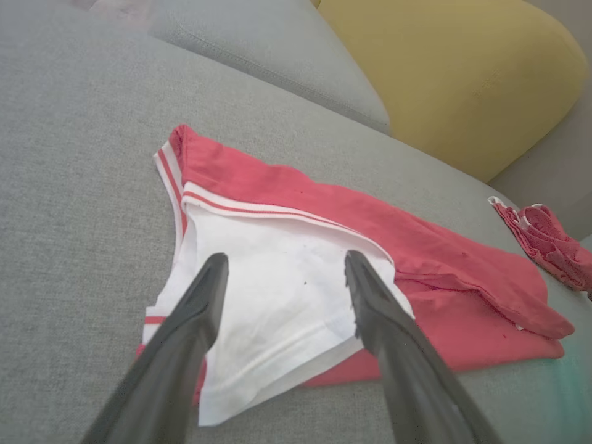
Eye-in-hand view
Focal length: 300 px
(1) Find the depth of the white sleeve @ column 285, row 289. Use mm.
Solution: 179 mm
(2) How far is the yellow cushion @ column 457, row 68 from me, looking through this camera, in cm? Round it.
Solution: 69 cm
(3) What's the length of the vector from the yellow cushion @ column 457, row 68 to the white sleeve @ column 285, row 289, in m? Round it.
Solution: 0.74 m
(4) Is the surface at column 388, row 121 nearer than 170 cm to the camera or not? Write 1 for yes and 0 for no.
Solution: 1
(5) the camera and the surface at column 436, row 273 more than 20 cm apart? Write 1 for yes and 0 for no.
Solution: 1
